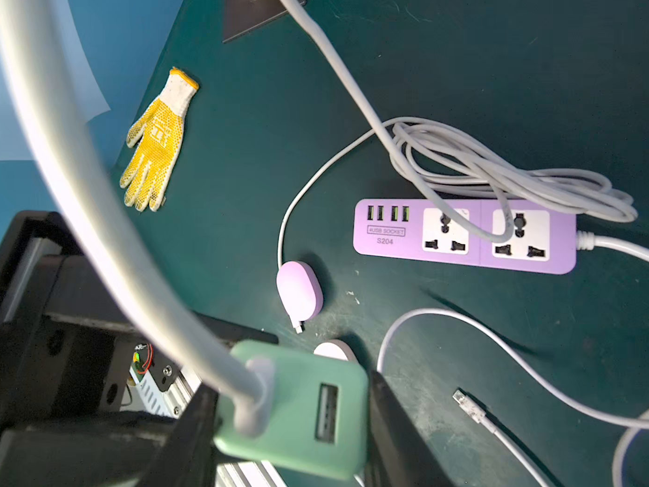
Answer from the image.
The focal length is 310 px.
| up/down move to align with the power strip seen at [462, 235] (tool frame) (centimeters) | down: 3.6 |
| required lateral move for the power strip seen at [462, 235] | right |
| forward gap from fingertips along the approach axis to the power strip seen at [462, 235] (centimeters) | 15.6 |
